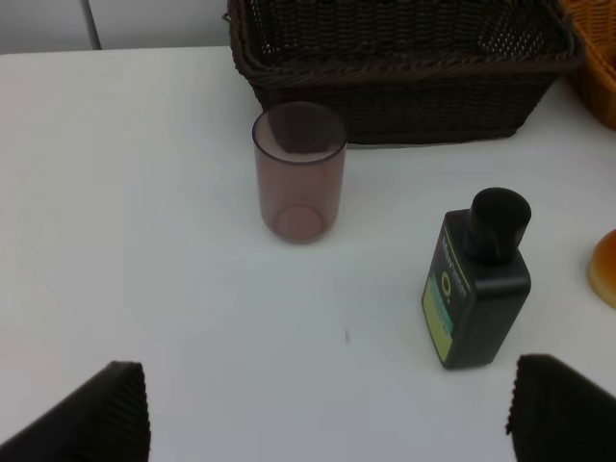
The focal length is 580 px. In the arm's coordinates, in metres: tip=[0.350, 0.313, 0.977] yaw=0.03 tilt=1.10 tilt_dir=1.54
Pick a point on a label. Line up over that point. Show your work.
Label: at (443, 305)
Spot straight below the gripper: below the picture
Error right in the picture ≈ 0.106 m
Error up in the picture ≈ 0.154 m
Picture right, in the arm's axes = (cos(yaw), sin(yaw)) = (cos(0.03), sin(0.03)) = (1.000, 0.030)
Picture up, in the arm's axes = (-sin(yaw), cos(yaw)) = (-0.030, 1.000)
Move = error right · picture right + error up · picture up = 0.106 · (1.000, 0.030) + 0.154 · (-0.030, 1.000) = (0.101, 0.157) m
Goal = tip + move = (0.350, 0.313) + (0.101, 0.157) = (0.451, 0.470) m
Distance to move = √(0.101² + 0.157²) = 0.187 m
Lined up before the move (within 0.02 m)? 0.187 ≥ 0.02, so no
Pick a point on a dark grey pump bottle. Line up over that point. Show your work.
Dark grey pump bottle: at (477, 289)
Spot straight below the gripper: below the picture
Error right in the picture ≈ 0.107 m
Error up in the picture ≈ 0.131 m
Picture right, in the arm's axes = (cos(yaw), sin(yaw)) = (cos(0.03), sin(0.03)) = (1.000, 0.030)
Picture up, in the arm's axes = (-sin(yaw), cos(yaw)) = (-0.030, 1.000)
Move = error right · picture right + error up · picture up = 0.107 · (1.000, 0.030) + 0.131 · (-0.030, 1.000) = (0.103, 0.134) m
Goal = tip + move = (0.350, 0.313) + (0.103, 0.134) = (0.453, 0.447) m
Distance to move = √(0.103² + 0.134²) = 0.169 m
Lined up before the move (within 0.02 m)? 0.169 ≥ 0.02, so no
